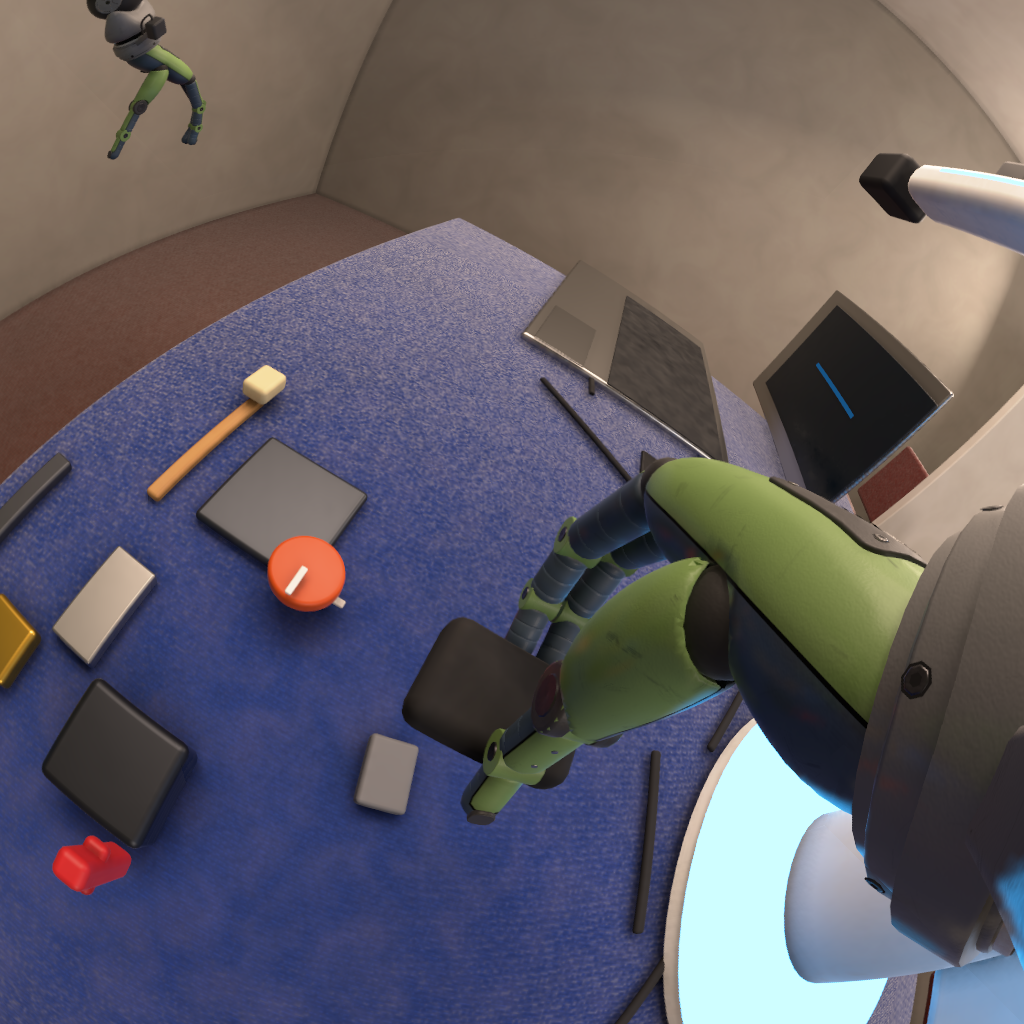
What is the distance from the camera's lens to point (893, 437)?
729mm

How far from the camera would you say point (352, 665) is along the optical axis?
364mm

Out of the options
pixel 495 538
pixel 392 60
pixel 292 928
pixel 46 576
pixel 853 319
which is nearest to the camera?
pixel 292 928

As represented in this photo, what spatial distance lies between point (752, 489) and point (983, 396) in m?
4.165

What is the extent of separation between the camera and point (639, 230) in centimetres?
239.9

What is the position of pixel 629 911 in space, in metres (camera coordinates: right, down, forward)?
(0.112, 0.381, 0.316)

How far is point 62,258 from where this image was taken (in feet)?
3.614

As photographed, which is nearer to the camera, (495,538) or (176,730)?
(176,730)

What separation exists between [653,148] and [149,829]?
3142 millimetres

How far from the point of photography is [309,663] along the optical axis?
0.347 metres

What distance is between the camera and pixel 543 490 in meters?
0.609

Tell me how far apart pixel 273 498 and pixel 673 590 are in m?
0.417

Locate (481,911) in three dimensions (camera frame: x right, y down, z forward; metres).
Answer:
(-0.025, 0.323, 0.276)

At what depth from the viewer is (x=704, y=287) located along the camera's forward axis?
2.514m

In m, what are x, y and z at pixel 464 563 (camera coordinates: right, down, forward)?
(-0.050, 0.054, 0.483)

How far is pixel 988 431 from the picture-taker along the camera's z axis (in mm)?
1375

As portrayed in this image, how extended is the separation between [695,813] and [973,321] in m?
3.718

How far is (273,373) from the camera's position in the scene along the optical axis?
0.465 meters

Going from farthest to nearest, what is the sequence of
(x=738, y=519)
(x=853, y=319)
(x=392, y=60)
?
(x=392, y=60), (x=853, y=319), (x=738, y=519)

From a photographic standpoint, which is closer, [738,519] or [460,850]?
[738,519]

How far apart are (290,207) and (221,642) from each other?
10.467ft

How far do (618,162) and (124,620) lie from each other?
3.000 m

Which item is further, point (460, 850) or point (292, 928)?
point (460, 850)
